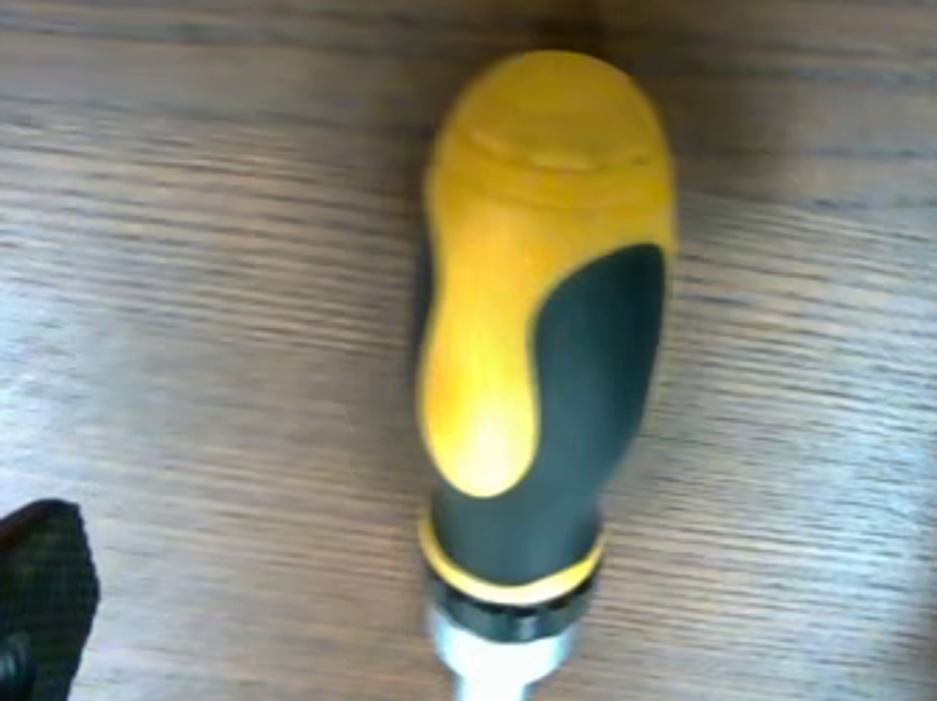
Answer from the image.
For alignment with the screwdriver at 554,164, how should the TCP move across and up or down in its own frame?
Right: 0.003 m, then up: 0.039 m.
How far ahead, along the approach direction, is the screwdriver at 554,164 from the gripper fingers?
0.011 m.
